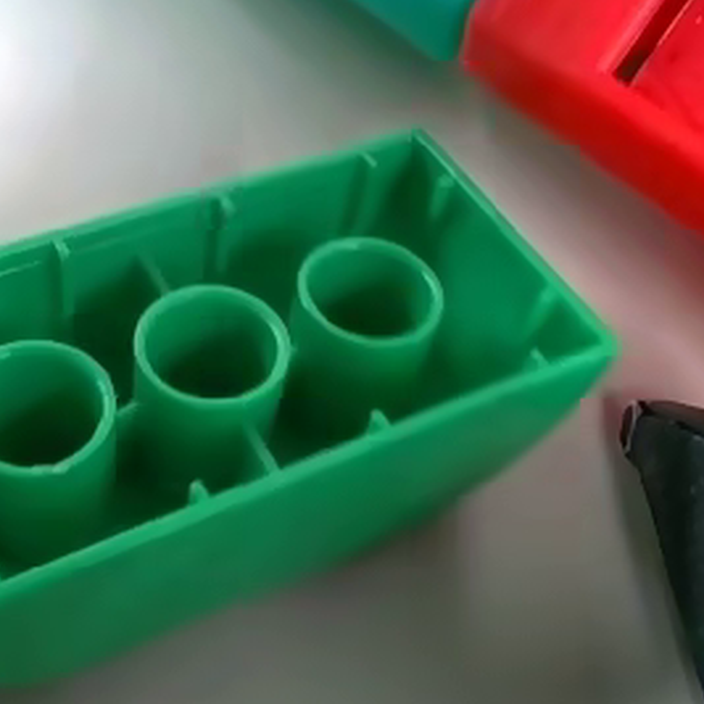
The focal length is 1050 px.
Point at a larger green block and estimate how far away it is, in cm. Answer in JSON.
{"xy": [98, 433], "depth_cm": 7.8}
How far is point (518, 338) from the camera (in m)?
0.090
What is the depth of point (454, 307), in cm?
9.6
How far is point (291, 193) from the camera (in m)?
0.091
